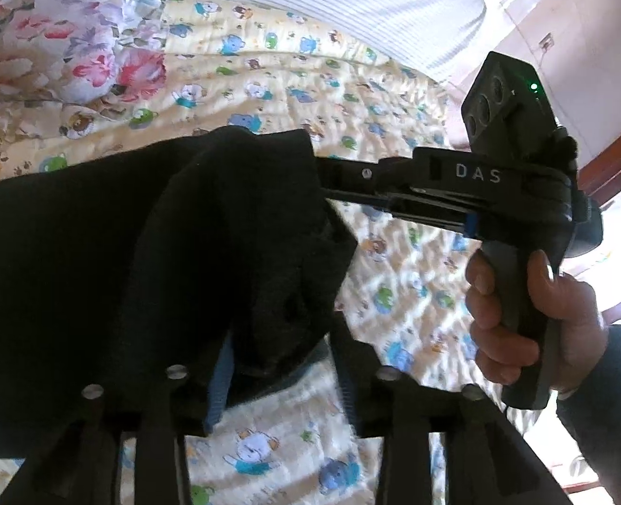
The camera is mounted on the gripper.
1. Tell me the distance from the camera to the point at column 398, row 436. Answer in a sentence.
The estimated depth of the point at column 398, row 436 from the camera is 5.8 centimetres.
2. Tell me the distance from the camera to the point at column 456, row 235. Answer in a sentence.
The estimated depth of the point at column 456, row 235 from the camera is 35.9 centimetres.
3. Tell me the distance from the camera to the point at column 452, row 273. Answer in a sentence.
The estimated depth of the point at column 452, row 273 from the camera is 32.1 centimetres.
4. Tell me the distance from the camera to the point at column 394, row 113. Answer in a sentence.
The estimated depth of the point at column 394, row 113 from the camera is 42.8 centimetres.
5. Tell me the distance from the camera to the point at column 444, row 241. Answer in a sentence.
The estimated depth of the point at column 444, row 241 from the camera is 33.9 centimetres.
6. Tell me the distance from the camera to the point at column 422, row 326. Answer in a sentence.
The estimated depth of the point at column 422, row 326 from the camera is 25.9 centimetres.
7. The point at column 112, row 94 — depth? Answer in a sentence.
From the lens, the point at column 112, row 94 is about 20.1 centimetres away.
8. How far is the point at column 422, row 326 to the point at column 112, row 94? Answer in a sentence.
Going straight from the point at column 422, row 326 to the point at column 112, row 94 covers 37.5 centimetres.
